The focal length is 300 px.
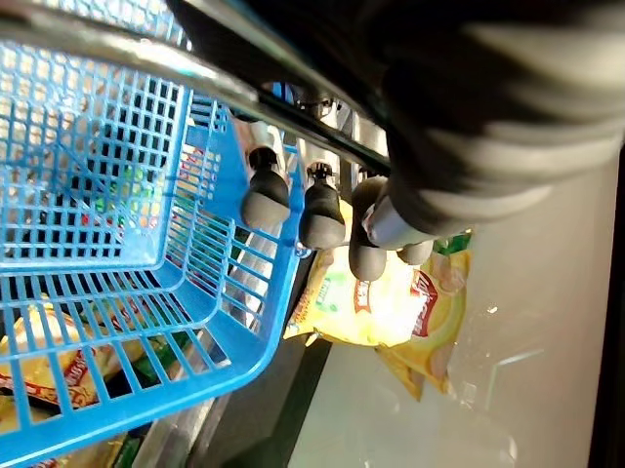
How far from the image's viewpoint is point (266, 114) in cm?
8.0

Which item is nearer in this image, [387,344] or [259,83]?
[259,83]

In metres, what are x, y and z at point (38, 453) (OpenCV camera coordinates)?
(-0.140, 0.101, 0.150)

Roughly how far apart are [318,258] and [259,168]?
1.085 ft

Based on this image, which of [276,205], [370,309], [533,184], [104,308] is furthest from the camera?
[370,309]

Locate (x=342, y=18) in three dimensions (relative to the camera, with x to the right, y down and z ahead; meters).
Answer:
(0.004, -0.042, 0.055)

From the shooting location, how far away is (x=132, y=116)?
0.307 metres

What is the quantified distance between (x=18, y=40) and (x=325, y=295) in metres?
0.408

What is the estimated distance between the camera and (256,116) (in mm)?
80

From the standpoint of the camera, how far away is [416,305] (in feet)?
1.597

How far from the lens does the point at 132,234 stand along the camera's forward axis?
0.343 meters

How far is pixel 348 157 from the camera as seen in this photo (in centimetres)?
10.1

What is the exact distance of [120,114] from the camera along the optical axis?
12.05 inches

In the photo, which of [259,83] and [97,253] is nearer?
[259,83]

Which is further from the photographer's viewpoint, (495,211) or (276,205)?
(276,205)

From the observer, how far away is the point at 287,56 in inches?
2.59

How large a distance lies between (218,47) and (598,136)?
8.1 cm

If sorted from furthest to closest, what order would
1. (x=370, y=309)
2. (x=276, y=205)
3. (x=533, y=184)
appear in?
(x=370, y=309) > (x=276, y=205) > (x=533, y=184)

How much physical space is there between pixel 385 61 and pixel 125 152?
343 millimetres

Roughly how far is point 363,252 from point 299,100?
6.4cm

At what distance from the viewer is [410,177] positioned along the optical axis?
7.1 cm

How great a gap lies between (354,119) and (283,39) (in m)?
0.090

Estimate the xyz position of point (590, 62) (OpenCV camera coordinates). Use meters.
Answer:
(0.036, -0.025, 0.041)
